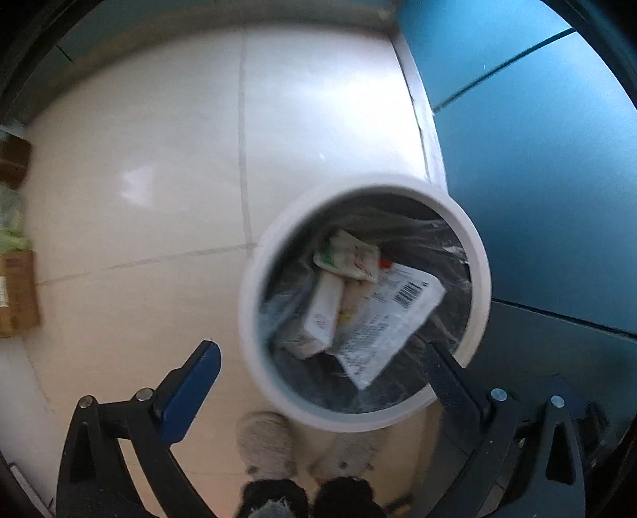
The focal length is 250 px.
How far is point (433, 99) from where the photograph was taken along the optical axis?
1.128 ft

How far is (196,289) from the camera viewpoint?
1.392 feet

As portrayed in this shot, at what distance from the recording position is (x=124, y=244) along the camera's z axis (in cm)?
38.3

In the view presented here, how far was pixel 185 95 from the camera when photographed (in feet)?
1.233

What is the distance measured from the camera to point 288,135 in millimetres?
430

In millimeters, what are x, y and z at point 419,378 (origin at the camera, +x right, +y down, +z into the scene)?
(116, 127, 250)

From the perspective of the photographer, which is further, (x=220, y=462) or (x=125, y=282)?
(x=220, y=462)

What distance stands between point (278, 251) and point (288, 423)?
1.551 ft

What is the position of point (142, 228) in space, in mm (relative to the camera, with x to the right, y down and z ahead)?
(-357, -85, 390)

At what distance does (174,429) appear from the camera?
0.063 meters

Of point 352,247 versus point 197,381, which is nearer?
point 197,381

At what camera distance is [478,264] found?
0.683ft

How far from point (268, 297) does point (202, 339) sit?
309 mm

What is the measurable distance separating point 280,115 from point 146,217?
0.340 metres

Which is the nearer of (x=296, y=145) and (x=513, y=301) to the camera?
(x=513, y=301)

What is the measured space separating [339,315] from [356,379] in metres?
0.086

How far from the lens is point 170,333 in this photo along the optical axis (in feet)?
1.372
